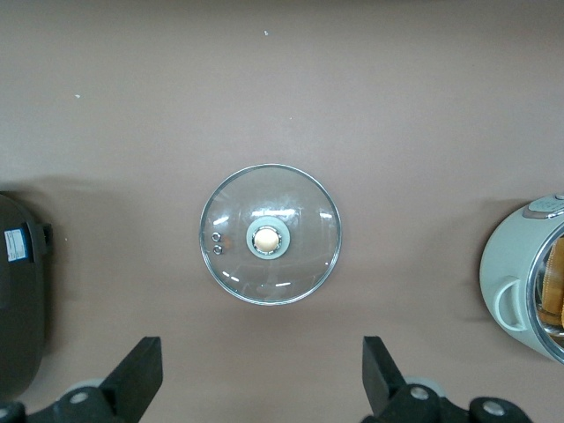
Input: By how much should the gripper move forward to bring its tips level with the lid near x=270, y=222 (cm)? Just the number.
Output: 40
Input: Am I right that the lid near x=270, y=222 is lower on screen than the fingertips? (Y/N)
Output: N
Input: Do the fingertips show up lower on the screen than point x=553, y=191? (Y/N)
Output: Y
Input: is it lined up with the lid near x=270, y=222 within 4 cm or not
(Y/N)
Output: Y
